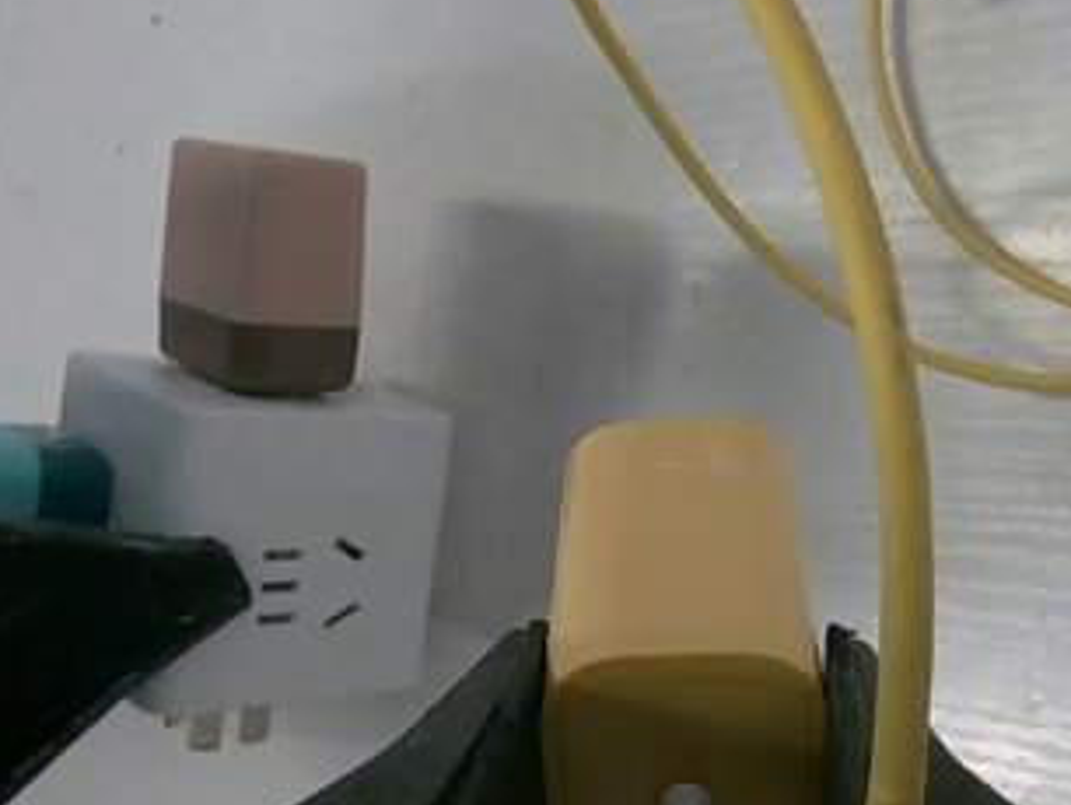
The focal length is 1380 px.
Operator: From the viewpoint of someone facing the lens, which side is the adapter cube at (264, 225) on when compared to the yellow plug, left or right?
Robot: right
Operator: If the gripper always grabs whichever remaining object is closest to the camera, would it grab the yellow plug earlier than the adapter cube at (264, 225)?
Robot: yes
Operator: If the camera focused exactly on the yellow plug, would the adapter cube at (264, 225) be blurred because it lies in front of the focus or behind the focus?
Robot: behind the focus
Operator: When handing tools across in bottom-to-top image order, which of the adapter cube at (264, 225) or the yellow plug passes over first?
Robot: the yellow plug
Operator: If someone pokes the right side of the yellow plug from the camera's perspective, does it slide closer or farther with respect to the adapter cube at (264, 225)?
Robot: closer
